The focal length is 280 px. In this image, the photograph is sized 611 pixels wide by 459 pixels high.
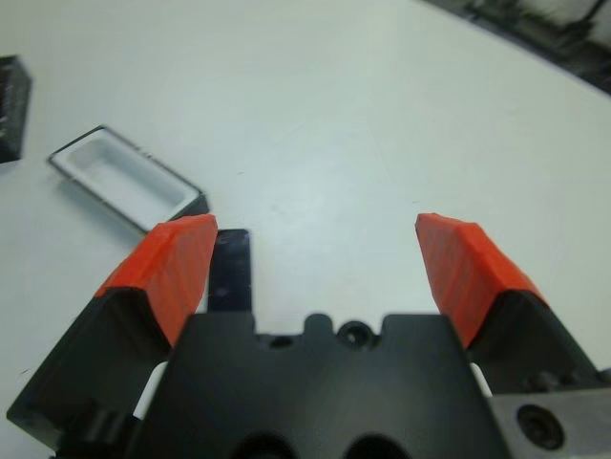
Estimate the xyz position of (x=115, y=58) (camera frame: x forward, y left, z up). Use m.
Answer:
(0.280, 0.199, 0.188)

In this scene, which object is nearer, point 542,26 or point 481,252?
point 481,252

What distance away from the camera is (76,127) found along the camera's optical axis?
232 millimetres

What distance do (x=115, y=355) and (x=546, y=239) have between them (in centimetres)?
31.2

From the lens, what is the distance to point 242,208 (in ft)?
0.715

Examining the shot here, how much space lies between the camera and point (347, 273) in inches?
8.07

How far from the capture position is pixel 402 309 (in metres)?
0.198

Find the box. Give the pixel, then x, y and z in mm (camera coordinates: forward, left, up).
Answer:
(127, 178), at (213, 141, 52)

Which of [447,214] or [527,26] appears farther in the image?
[527,26]

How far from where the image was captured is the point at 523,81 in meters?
0.385

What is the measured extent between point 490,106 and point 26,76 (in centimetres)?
47.7

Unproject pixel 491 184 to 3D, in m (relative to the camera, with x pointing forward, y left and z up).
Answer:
(0.273, -0.170, 0.061)

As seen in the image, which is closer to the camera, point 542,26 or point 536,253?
point 536,253

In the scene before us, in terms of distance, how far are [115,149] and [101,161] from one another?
0.067 feet

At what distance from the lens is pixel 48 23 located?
0.970 feet

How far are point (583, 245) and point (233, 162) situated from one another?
31.9cm

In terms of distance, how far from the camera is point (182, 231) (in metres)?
0.093

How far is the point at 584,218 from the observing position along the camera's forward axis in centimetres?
27.1
